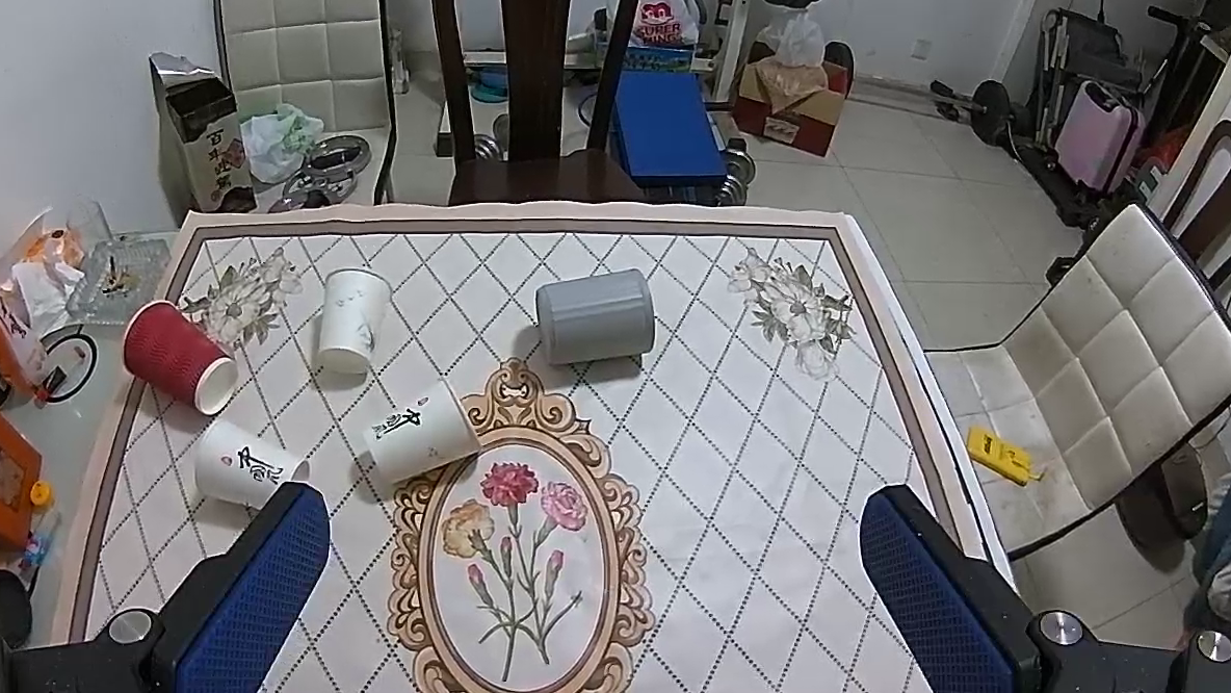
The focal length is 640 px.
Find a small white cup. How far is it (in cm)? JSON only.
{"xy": [421, 436], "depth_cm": 50.7}
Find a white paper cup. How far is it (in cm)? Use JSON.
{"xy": [242, 469], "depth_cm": 46.3}
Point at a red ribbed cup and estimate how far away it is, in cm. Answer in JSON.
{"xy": [167, 352], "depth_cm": 51.5}
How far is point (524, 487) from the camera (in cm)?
54.4
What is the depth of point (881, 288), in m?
0.75
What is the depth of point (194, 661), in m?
0.06
